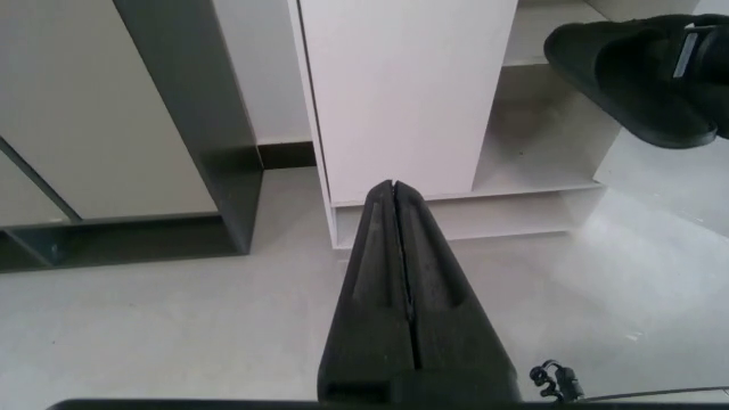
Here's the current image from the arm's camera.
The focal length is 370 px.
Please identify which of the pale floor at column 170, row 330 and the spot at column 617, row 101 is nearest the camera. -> The spot at column 617, row 101 is closest.
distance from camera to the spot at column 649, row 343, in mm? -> The depth is 446 millimeters.
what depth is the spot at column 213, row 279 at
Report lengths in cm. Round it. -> Its depth is about 52 centimeters.
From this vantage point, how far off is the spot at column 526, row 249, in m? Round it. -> The depth is 0.54 meters.
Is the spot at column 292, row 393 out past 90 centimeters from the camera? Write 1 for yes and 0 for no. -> 0
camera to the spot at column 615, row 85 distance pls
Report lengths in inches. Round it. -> 10 inches or so.
